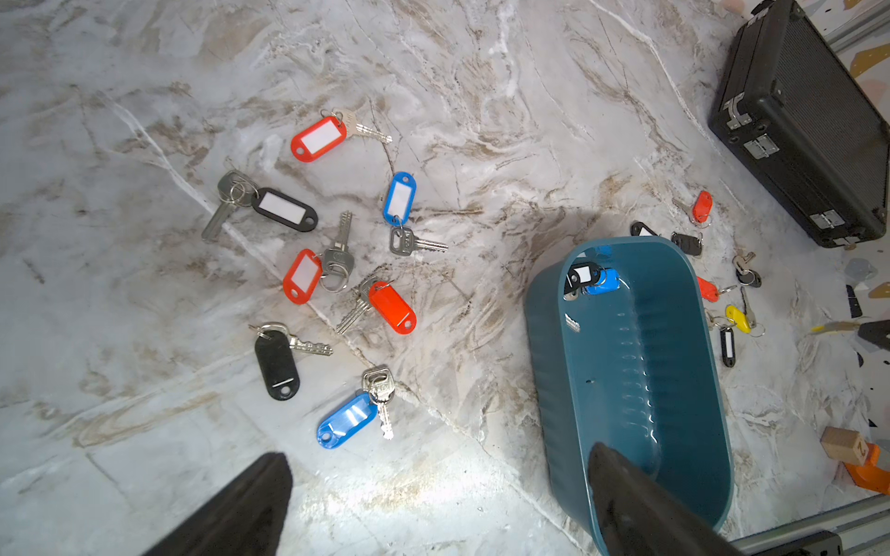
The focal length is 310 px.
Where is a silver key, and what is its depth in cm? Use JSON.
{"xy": [406, 242], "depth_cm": 27.1}
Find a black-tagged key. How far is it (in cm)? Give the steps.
Pixel: (273, 346)
Edges: (268, 330), (285, 399)
Apparent span = √((285 − 268)² + (399 − 330)²) = 71 px
Actual span ≈ 4.9 cm
Depth = focal length × actual span ÷ apparent span = 310 × 4.9 ÷ 71 = 21.4 cm
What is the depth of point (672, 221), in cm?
39.1
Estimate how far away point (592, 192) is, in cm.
35.3
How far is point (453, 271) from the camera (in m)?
0.284
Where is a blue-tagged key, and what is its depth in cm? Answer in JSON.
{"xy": [357, 413], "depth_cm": 24.1}
